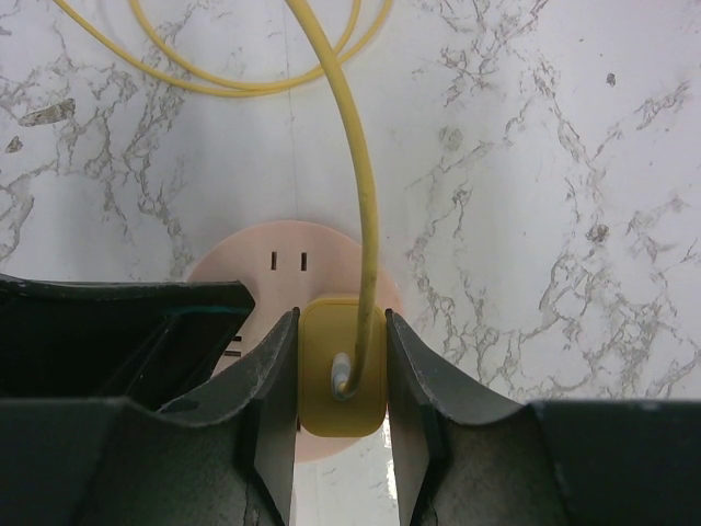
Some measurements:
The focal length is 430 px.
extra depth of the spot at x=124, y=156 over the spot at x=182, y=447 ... 16 cm
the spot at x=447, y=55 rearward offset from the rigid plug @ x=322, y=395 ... 9 cm
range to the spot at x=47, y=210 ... 20 cm
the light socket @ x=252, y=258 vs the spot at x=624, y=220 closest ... the light socket @ x=252, y=258
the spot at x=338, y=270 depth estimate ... 18 cm
